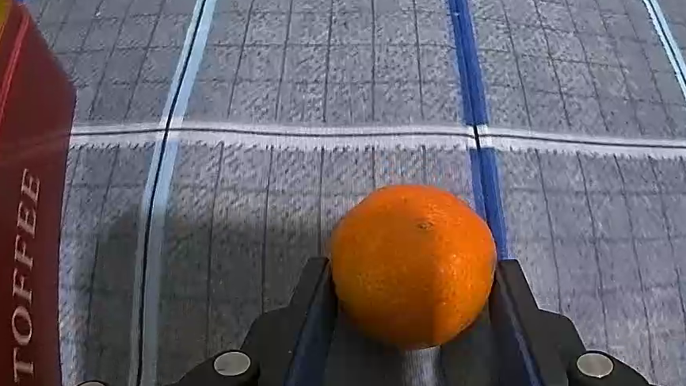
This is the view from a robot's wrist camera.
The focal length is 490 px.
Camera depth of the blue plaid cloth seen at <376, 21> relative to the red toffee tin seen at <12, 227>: farther.
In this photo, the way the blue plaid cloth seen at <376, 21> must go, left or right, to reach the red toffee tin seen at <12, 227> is left.
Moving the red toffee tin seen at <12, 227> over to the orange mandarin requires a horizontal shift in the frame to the right.
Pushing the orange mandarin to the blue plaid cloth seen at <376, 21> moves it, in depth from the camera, farther
